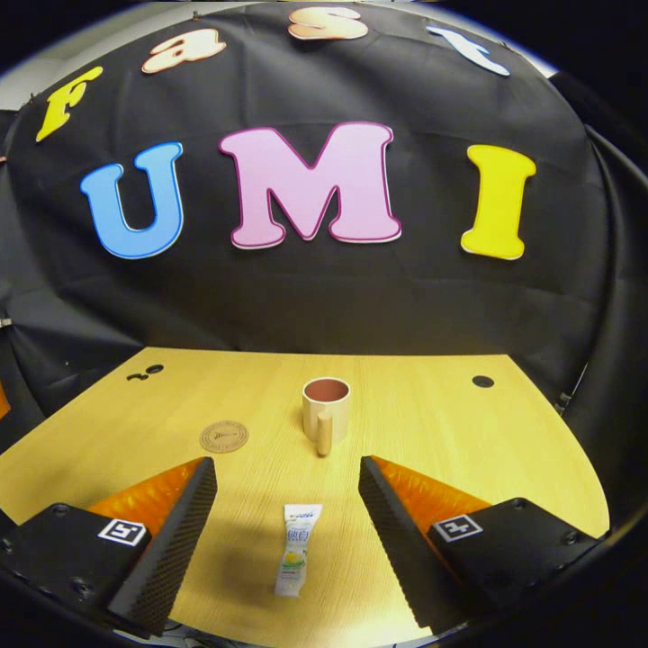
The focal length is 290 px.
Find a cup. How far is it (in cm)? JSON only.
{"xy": [326, 408], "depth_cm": 40.6}
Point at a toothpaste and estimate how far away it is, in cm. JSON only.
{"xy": [298, 549], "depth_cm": 25.2}
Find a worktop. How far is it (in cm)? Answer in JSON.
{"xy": [471, 450], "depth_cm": 35.5}
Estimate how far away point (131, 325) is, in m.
0.827
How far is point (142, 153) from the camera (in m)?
0.491
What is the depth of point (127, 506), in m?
0.082
